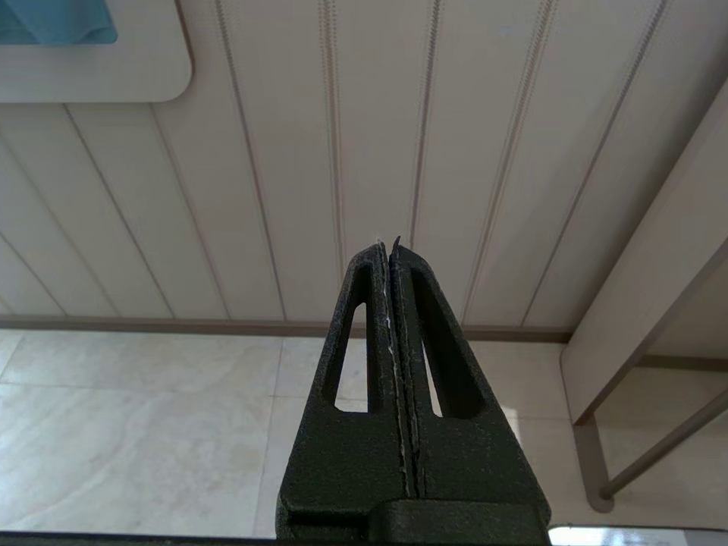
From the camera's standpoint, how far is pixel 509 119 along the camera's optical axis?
67.3cm

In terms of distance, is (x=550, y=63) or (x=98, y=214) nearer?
(x=550, y=63)

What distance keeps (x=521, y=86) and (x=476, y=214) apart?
0.236 metres

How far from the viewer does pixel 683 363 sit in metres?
1.062

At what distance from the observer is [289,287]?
1010 mm

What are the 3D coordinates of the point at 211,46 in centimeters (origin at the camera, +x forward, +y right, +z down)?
(59.3, -19.1, -28.1)

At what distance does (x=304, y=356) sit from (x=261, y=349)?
10.1cm

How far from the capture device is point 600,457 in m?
0.944

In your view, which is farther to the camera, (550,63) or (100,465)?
(100,465)

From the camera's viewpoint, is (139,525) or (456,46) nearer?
(456,46)

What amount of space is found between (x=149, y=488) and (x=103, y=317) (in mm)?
428

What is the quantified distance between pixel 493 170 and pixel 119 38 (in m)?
0.532

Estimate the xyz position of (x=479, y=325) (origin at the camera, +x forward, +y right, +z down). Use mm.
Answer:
(1103, 253, 121)

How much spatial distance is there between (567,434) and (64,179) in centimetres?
103.8

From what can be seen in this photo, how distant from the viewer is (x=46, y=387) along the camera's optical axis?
1028mm

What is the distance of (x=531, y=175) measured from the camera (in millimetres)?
748

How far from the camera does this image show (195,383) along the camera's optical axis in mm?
1041

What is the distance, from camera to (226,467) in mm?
941

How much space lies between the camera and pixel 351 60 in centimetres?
61.0

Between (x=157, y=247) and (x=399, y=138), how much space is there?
51.3cm

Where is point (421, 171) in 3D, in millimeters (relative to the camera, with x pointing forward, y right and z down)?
(750, 83, -153)
